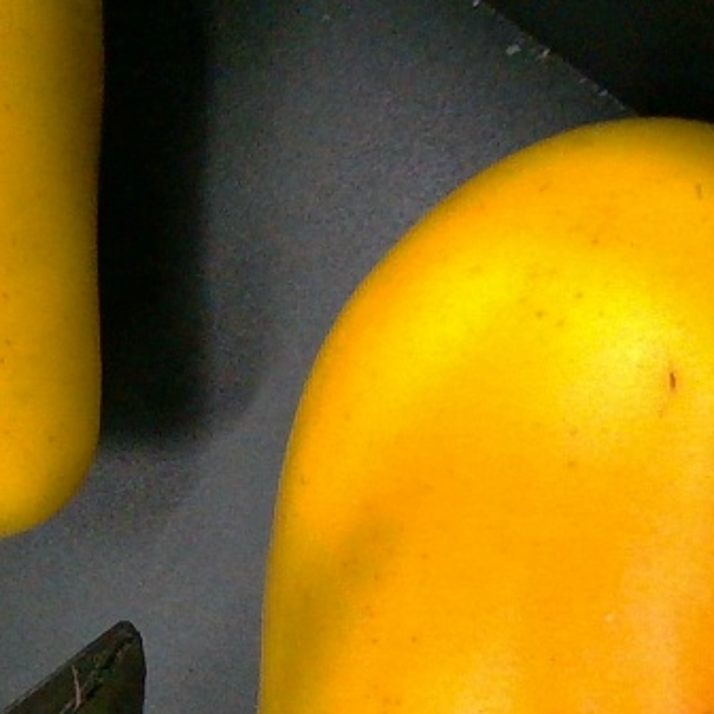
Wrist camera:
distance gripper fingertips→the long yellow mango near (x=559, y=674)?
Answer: 3.6 cm
